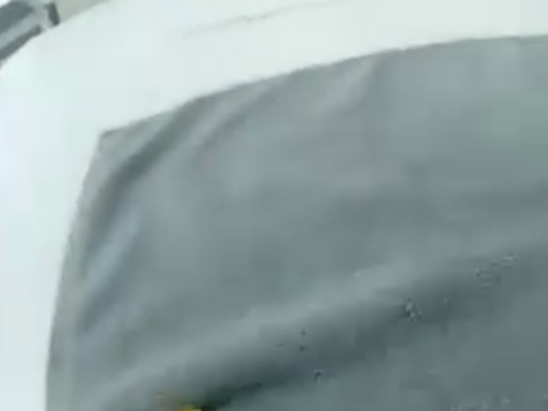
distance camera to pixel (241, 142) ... 236 mm.
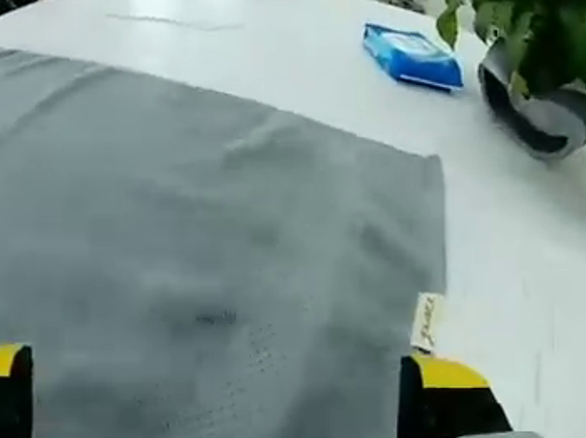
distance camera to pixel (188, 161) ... 253 mm.
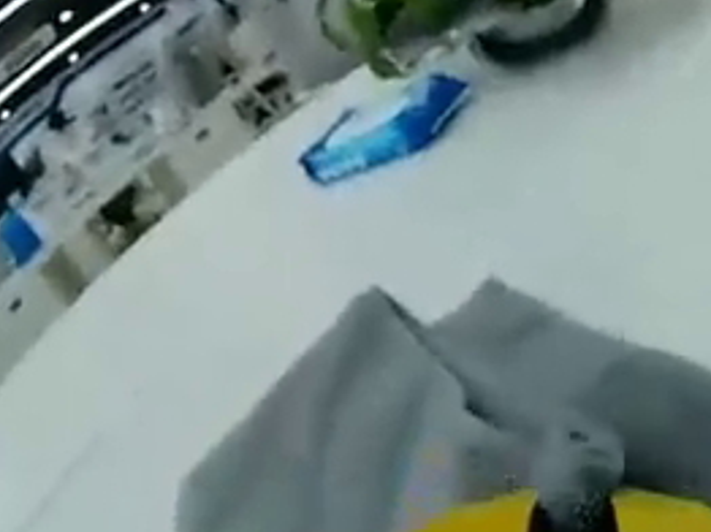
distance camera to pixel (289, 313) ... 412 mm.
